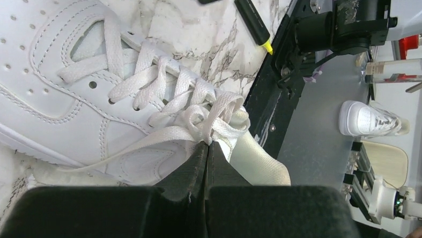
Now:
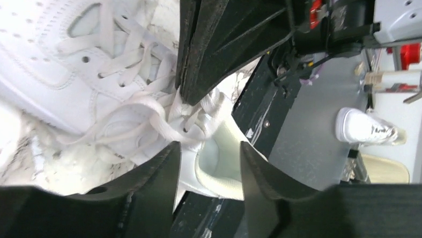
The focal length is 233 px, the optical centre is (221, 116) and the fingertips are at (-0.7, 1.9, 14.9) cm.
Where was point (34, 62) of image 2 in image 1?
[31, 94]
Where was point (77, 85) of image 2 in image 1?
[84, 115]
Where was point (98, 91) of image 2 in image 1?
[110, 119]
